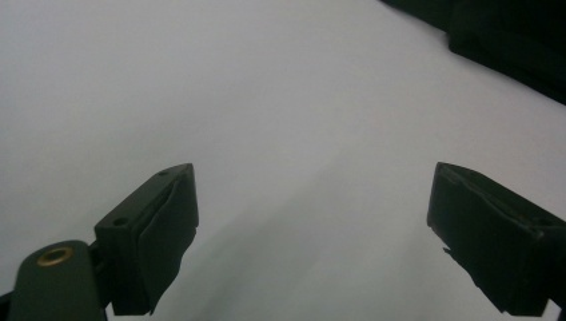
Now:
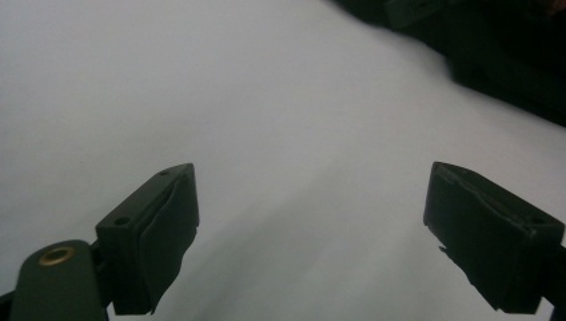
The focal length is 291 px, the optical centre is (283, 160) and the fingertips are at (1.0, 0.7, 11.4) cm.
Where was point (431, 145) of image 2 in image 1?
[435, 140]
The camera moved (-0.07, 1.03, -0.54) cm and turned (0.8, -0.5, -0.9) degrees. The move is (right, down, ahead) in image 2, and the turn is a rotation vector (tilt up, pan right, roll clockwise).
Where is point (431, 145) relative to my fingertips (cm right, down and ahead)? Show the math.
In image 1: (435, 140)
Lens distortion: small
Without the rotation = (435, 140) rotated by (-0.8, 0.5, 0.9) degrees = (438, 146)
Shift in x = 438 - 431 = 7 px, too small to triangulate
Depth by eye ≈ 17.7 cm
Right of the camera = (x - centre x) · depth / focal length = (431 - 283) · 17.7 / 291 = 9.0 cm
Down from the camera = (y - centre y) · depth / focal length = (145 - 160) · 17.7 / 291 = -0.9 cm
Offset = (right, down, depth) - fingertips = (9.0, -0.9, 17.7) - (1.0, 0.7, 11.4) = (8.0, -1.6, 6.3) cm
Would the fingertips close on that exact spot? no
